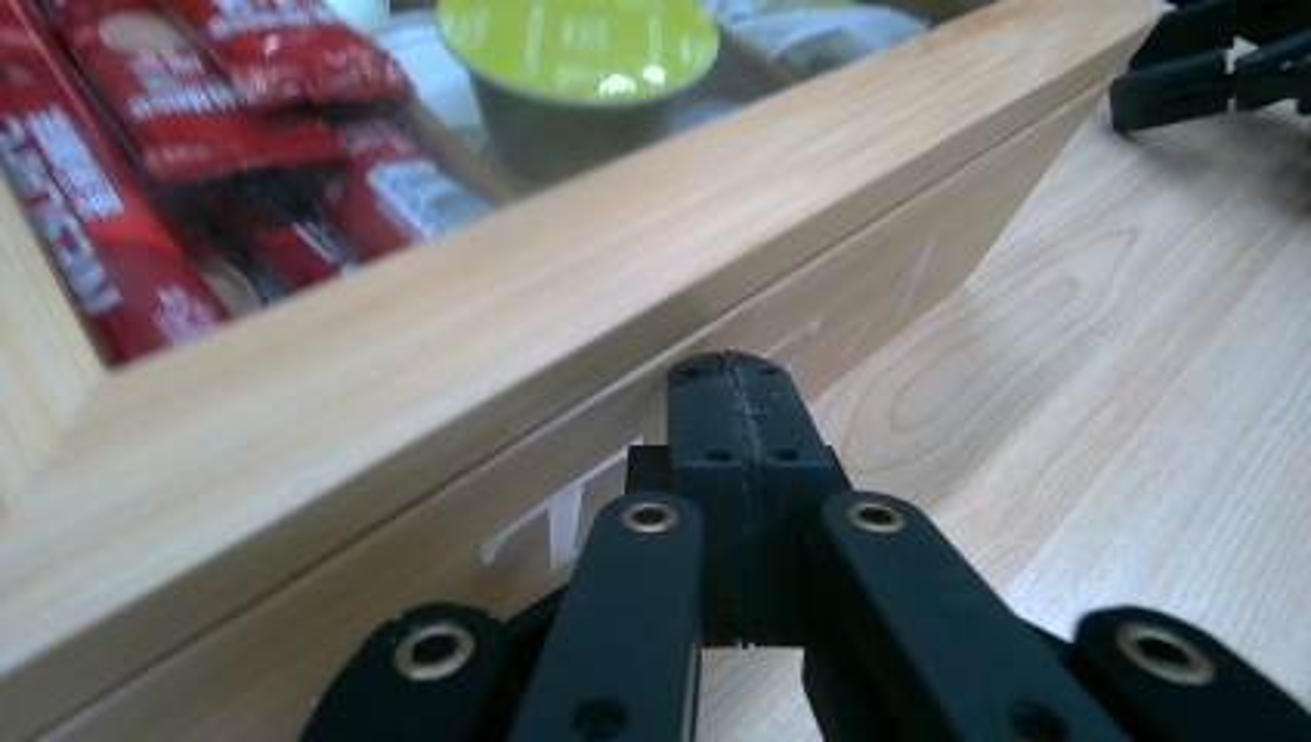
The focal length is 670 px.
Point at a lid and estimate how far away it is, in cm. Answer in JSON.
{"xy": [567, 51], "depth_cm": 11.9}
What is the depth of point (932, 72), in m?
0.123
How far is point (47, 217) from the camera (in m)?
0.091
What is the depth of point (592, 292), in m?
0.081
